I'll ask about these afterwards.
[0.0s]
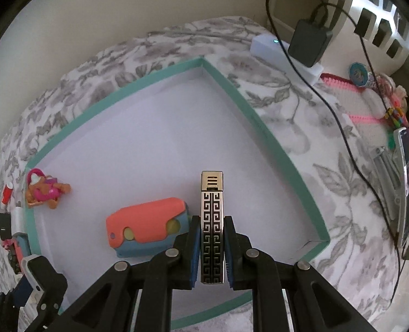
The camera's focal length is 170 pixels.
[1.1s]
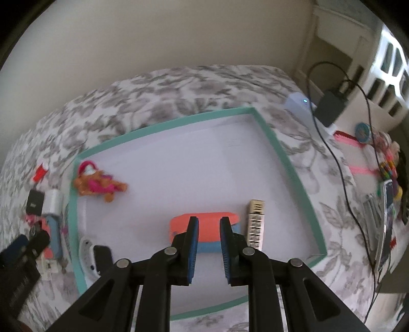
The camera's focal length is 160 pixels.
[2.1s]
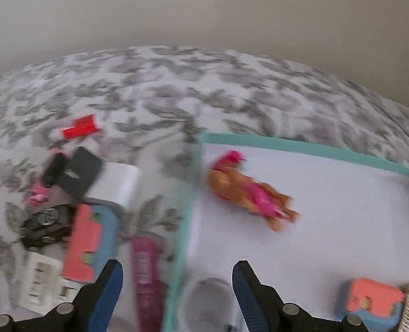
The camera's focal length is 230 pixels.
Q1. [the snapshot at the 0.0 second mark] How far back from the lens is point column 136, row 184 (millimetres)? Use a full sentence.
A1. The distance from the camera to point column 136, row 184 comes out to 146 millimetres.

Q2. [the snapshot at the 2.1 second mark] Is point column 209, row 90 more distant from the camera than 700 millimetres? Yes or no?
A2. no

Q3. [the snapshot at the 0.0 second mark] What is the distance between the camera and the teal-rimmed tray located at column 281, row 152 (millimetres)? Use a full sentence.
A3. From the look of it, the teal-rimmed tray located at column 281, row 152 is 126 millimetres from the camera.

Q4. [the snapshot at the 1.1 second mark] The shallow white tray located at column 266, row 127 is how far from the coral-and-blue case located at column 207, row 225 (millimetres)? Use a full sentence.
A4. Going straight from the coral-and-blue case located at column 207, row 225 to the shallow white tray located at column 266, row 127 covers 154 millimetres.

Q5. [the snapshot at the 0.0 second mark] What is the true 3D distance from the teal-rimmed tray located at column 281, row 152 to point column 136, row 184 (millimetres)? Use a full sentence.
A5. The 3D distance between the teal-rimmed tray located at column 281, row 152 and point column 136, row 184 comes to 129 millimetres.

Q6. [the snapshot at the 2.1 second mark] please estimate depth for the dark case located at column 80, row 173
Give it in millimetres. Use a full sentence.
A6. The distance from the camera to the dark case located at column 80, row 173 is 180 millimetres.

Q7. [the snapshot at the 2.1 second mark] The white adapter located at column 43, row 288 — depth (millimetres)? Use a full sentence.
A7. Seen from the camera, the white adapter located at column 43, row 288 lies at a depth of 130 millimetres.

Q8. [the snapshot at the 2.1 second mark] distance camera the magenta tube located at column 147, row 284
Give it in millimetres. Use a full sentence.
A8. The depth of the magenta tube located at column 147, row 284 is 151 millimetres.

